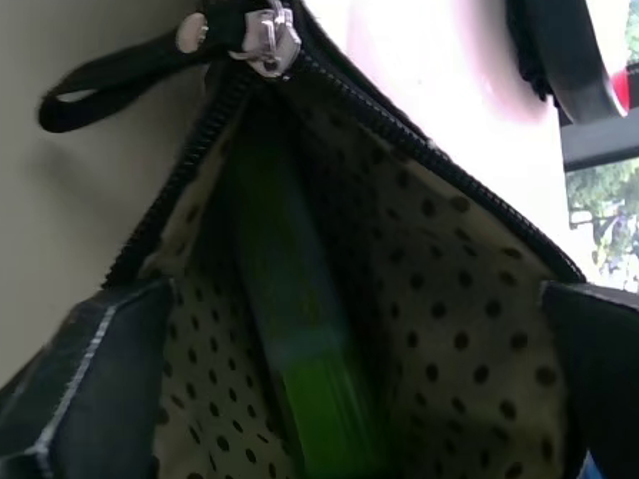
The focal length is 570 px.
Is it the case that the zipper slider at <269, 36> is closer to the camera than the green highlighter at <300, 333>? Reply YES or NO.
YES
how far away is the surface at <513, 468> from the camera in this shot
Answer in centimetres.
About 10.8 centimetres.
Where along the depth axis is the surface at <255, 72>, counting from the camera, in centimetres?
I'd say 10.3 centimetres.
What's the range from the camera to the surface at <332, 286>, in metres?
0.141 metres or so.
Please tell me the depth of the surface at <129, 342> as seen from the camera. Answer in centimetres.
7.8 centimetres.
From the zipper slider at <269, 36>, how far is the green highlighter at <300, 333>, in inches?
3.0 inches
